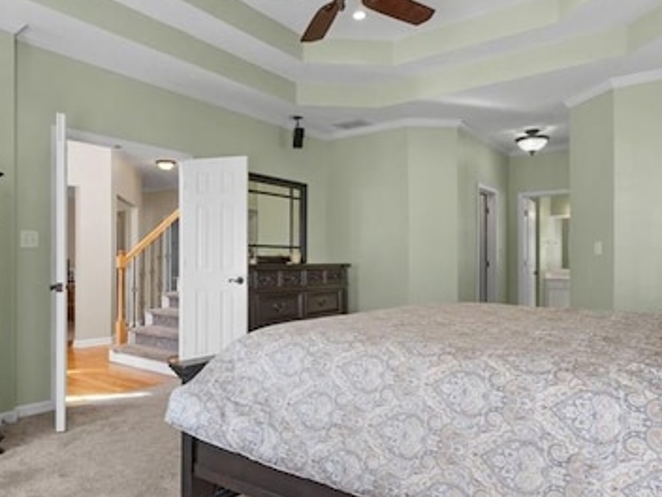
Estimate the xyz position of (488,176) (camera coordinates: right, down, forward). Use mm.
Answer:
(1958, -901, 6972)

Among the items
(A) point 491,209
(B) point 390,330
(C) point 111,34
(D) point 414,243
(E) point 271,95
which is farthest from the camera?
(A) point 491,209

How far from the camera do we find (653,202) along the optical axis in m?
4.53

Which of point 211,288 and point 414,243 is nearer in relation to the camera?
point 211,288

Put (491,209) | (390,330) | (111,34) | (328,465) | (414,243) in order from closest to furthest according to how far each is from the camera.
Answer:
(328,465), (390,330), (111,34), (414,243), (491,209)

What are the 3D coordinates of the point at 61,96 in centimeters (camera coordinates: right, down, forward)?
(-197, -110, 379)

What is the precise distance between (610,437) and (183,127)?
427cm

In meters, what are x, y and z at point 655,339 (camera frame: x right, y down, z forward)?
(1.15, 0.33, 1.99)

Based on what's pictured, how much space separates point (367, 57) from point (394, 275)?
2.41m

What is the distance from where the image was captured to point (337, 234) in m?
6.51

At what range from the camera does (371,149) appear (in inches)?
247

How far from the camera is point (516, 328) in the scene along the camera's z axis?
7.37 feet

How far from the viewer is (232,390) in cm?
196

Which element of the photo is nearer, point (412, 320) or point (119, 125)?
point (412, 320)

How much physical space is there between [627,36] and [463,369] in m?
3.62

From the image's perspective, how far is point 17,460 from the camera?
2.68m

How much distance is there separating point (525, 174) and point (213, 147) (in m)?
4.53

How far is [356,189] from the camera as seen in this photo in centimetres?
639

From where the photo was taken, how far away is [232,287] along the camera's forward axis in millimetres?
4488

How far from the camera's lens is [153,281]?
6.60m

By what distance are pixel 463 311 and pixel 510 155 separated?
17.4 ft

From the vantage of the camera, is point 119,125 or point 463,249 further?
point 463,249

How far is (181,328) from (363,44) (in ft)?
9.76
